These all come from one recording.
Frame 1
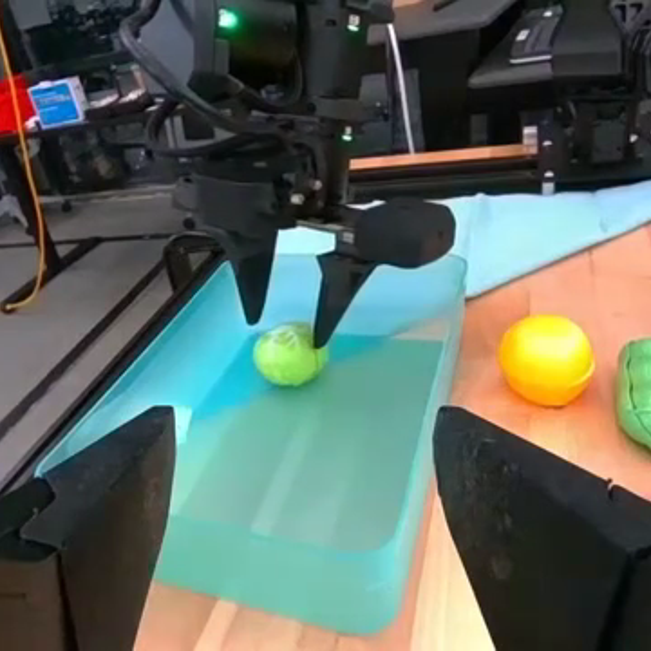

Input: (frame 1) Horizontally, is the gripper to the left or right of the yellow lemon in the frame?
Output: left
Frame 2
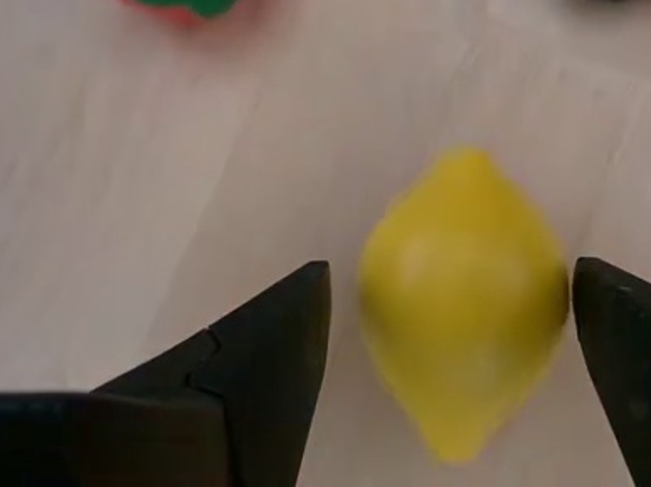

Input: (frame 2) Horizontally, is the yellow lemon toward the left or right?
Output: right
